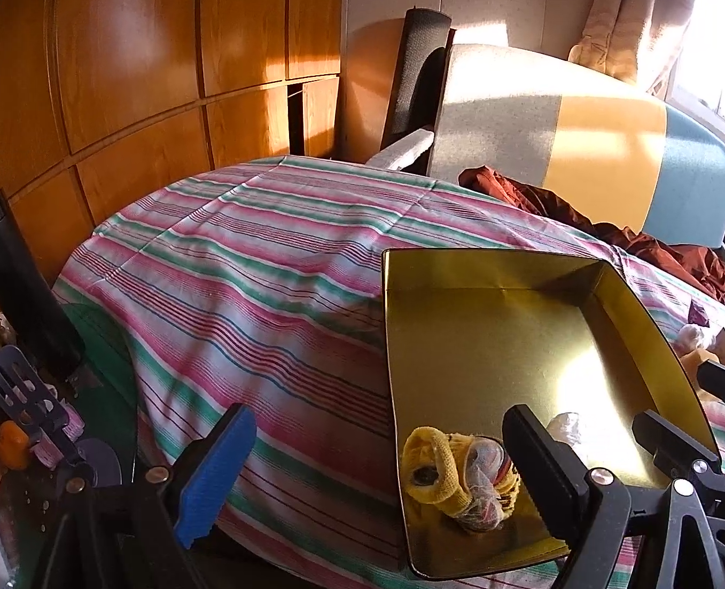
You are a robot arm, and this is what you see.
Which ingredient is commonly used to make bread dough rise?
Yeast

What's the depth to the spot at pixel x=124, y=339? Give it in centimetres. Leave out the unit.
27.9

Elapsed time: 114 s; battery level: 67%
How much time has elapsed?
114 seconds have elapsed.

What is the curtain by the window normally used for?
It is normally used to block or soften light and give privacy.

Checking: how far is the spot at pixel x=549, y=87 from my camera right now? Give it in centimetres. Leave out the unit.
73.8

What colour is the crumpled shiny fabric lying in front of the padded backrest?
The crumpled fabric is reddish-brown.

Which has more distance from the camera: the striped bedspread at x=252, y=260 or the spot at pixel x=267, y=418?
striped bedspread at x=252, y=260

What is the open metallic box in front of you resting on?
It is resting on a striped cloth.

